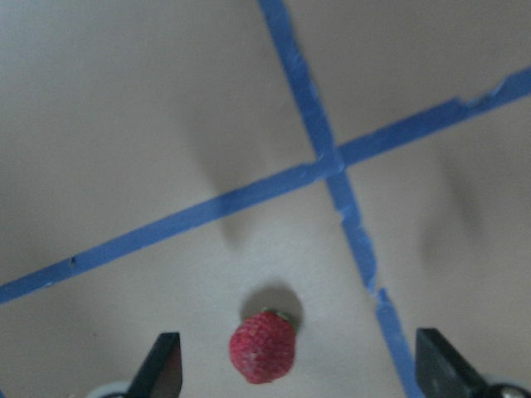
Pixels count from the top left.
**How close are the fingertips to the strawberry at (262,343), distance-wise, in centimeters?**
1.8 cm

